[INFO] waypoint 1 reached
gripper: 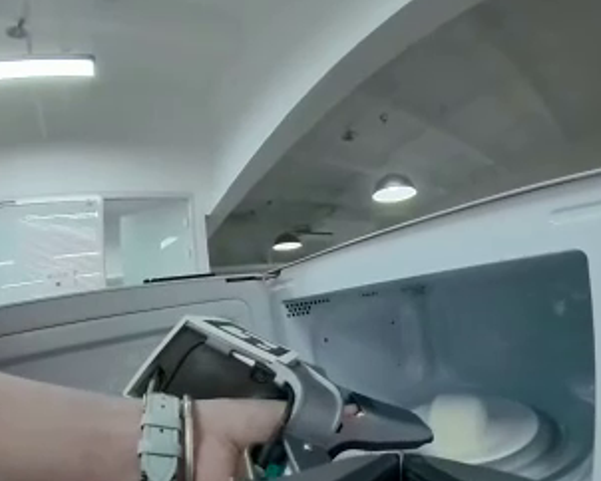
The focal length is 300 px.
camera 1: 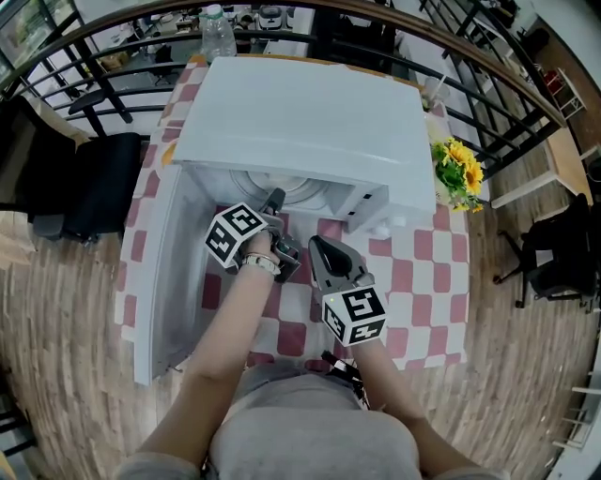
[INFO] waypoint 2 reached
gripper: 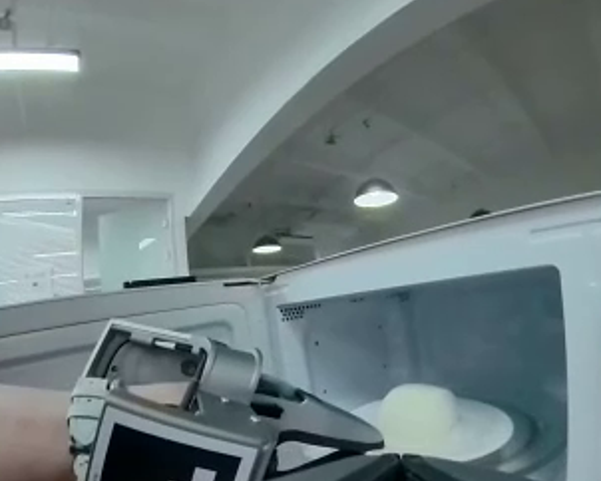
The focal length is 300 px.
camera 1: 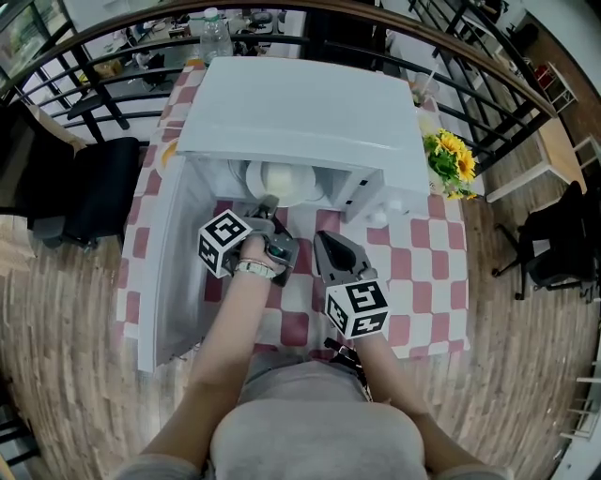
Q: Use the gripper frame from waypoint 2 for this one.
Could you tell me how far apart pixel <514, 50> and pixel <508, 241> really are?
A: Estimated: 12.0 ft.
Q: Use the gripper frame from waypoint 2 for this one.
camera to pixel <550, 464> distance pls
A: That's 0.5 ft.
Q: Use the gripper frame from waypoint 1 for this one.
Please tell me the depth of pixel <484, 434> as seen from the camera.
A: 0.6 ft, roughly.
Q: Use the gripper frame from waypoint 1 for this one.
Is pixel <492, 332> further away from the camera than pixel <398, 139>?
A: no
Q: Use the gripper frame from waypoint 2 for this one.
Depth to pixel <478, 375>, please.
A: The depth is 1.2 ft.
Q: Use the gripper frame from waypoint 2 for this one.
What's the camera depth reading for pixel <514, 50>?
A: It's 8.1 ft away.
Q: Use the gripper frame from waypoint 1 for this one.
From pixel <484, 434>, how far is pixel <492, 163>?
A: Just about 19.0 ft.
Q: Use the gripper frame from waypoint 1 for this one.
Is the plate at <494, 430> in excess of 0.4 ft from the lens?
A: yes
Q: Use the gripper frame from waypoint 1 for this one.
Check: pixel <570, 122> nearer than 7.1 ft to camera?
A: no
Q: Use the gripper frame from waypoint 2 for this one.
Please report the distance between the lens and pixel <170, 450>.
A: It's about 0.3 ft away.
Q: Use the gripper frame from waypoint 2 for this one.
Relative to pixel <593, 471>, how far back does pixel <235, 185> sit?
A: Just about 9.1 ft.
